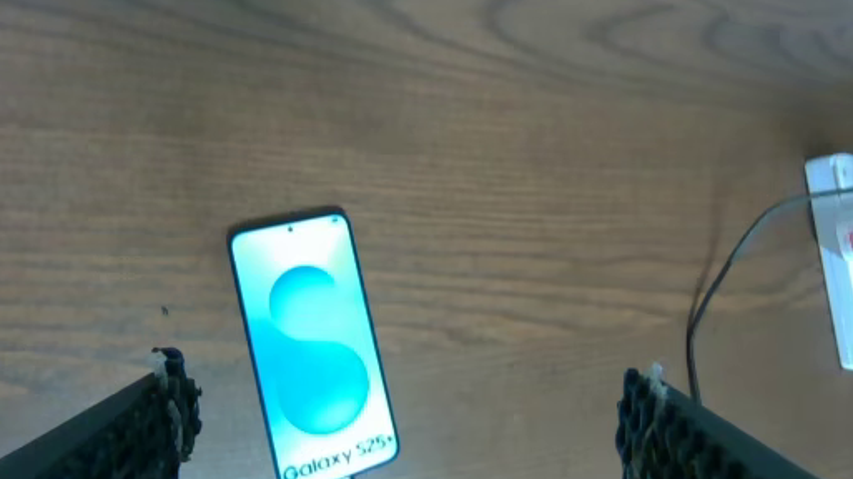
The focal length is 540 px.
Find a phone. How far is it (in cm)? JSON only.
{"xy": [301, 295], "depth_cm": 32.5}
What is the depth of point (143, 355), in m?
0.30
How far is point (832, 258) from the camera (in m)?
0.51
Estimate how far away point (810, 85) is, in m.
0.56
